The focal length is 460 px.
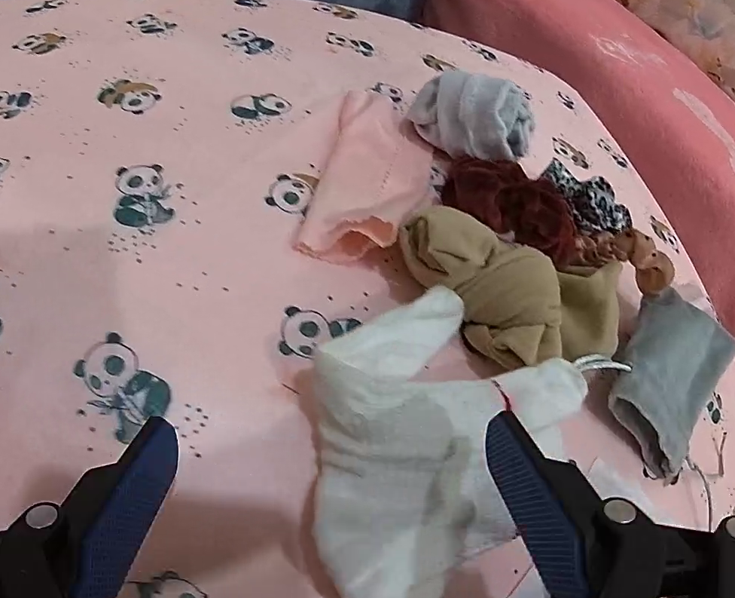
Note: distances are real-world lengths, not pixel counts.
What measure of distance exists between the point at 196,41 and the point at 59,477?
0.254 meters

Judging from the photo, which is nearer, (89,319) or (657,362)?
(89,319)

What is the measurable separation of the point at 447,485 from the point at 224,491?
0.067m

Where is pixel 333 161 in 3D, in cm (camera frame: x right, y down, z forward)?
(-1.5, -6.5, 21.3)

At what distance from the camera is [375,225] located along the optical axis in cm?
18.1

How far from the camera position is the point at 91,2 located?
245 mm

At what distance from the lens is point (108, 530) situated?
0.226 ft

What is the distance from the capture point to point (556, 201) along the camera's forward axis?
0.190m

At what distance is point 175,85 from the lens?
0.703 feet

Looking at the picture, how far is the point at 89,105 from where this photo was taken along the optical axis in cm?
18.9

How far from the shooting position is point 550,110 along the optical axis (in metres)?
0.352

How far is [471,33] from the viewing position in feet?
1.830

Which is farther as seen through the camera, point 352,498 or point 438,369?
point 438,369

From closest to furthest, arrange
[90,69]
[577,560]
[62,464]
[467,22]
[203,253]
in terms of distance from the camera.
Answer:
[577,560]
[62,464]
[203,253]
[90,69]
[467,22]

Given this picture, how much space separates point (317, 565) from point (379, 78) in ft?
0.887

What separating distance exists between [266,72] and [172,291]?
6.19 inches

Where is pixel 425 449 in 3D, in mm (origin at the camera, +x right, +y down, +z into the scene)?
(17, 44, 132)

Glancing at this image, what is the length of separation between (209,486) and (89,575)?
70mm

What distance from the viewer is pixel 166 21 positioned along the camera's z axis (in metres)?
0.248

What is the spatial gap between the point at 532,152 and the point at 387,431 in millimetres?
238

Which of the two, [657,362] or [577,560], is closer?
[577,560]

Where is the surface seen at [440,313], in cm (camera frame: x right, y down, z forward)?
(2.6, 0.5, 16.4)

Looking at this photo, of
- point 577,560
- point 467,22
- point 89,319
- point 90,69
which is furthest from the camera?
point 467,22
